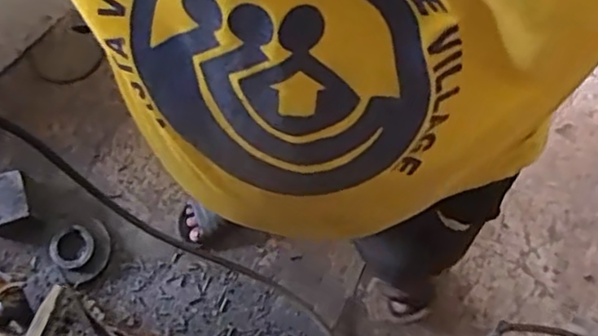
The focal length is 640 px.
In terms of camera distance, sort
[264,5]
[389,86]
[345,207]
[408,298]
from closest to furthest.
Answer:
[264,5]
[389,86]
[345,207]
[408,298]

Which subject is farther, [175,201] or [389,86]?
[175,201]

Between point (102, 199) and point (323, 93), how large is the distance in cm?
107.4

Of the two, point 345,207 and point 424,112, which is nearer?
point 424,112

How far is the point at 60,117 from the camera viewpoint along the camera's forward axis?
4.244 feet

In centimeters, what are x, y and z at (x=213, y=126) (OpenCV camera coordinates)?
(-4.4, -2.1, 31.9)

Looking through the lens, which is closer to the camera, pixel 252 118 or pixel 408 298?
pixel 252 118

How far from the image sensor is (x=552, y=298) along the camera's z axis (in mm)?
1306

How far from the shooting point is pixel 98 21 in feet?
0.956

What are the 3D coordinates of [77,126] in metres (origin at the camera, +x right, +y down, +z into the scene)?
(-0.459, -0.086, 1.290)

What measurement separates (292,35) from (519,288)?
3.775 ft

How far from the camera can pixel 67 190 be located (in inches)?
49.29

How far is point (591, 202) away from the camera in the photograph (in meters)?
1.336

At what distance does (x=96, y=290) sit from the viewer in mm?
1231

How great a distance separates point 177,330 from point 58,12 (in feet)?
2.388

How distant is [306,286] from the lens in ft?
4.169

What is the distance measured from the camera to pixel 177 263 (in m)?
1.274

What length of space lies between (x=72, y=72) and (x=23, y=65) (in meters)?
0.117

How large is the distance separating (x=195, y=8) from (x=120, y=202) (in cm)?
107.9

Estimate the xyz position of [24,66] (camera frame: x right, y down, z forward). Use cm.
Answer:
(-60.1, -22.2, 135.3)

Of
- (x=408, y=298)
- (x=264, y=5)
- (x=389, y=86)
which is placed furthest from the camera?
(x=408, y=298)

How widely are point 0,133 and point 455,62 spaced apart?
123.6 cm

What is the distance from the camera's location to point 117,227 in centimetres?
126.6
